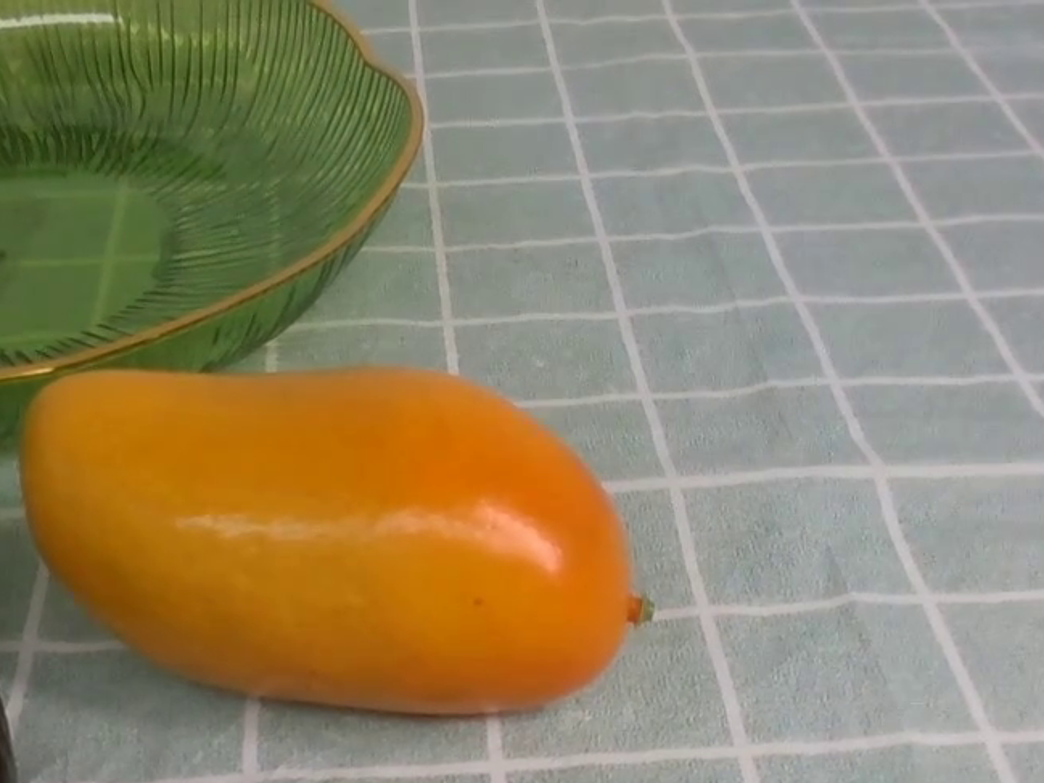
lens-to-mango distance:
25.4 cm
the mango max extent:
11.0 cm
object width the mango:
6.3 cm
